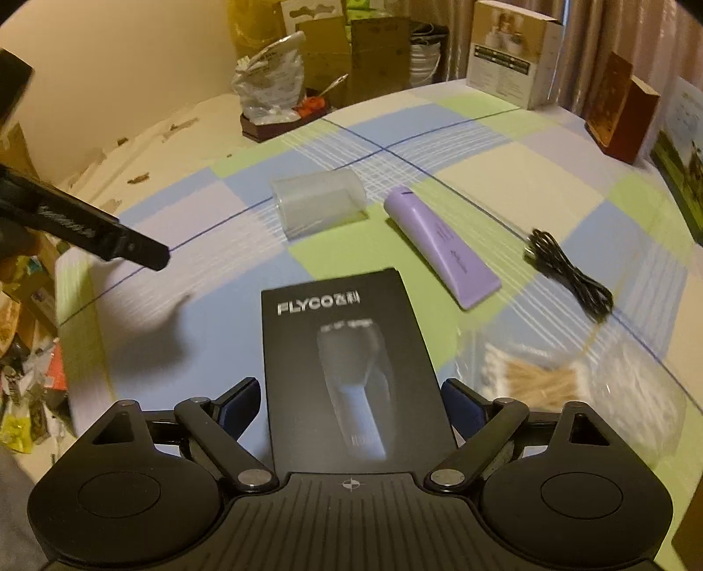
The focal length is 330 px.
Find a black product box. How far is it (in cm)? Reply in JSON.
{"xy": [352, 389], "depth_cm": 11.4}
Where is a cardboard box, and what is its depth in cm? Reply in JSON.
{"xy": [516, 44], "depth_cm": 35.7}
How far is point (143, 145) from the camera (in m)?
1.08
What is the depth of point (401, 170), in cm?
31.3
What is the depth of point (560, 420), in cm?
7.0
